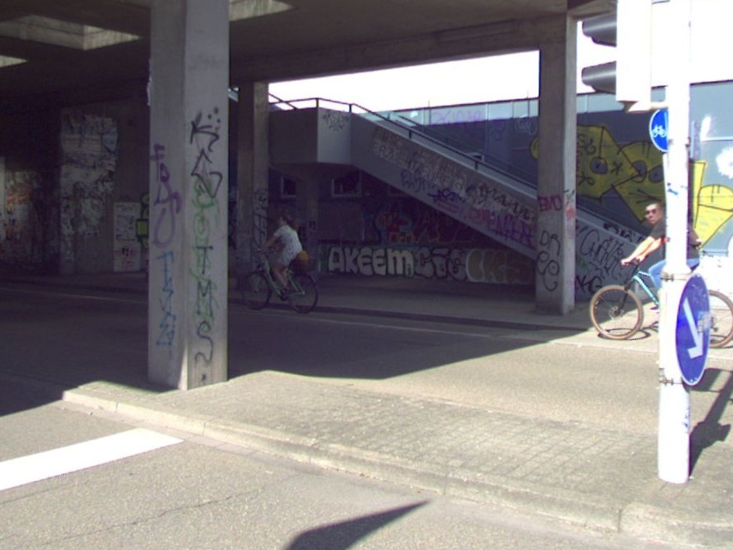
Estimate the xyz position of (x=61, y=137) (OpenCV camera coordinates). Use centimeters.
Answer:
(-818, -357, 2163)

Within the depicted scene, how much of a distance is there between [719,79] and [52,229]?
16.6 m

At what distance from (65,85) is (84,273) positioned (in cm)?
517

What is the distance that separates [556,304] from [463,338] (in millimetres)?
2595

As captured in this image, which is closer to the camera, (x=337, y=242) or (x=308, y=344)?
(x=308, y=344)

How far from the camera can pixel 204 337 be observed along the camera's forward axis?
7.00 meters

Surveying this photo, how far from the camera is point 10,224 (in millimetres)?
23409

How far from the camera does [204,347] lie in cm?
700

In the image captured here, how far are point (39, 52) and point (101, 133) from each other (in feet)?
22.5

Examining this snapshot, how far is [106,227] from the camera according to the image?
75.2 ft

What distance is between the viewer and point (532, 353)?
10.2 m

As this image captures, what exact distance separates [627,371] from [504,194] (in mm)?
7589

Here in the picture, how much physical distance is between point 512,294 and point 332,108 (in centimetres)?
697

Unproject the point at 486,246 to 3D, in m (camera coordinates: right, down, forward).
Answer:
(2.67, -0.63, 18.29)

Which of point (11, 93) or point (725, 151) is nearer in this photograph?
point (725, 151)

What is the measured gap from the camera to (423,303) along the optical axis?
1567 centimetres

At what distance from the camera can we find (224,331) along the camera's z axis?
23.5 ft

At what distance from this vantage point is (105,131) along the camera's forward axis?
74.4ft

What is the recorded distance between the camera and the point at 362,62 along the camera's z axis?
15597mm

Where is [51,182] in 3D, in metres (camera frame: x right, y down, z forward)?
(-8.49, -2.43, 21.80)

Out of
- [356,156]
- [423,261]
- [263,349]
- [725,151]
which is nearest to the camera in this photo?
[263,349]

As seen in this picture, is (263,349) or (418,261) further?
(418,261)

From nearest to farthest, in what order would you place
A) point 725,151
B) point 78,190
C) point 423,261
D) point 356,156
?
point 725,151 < point 356,156 < point 423,261 < point 78,190
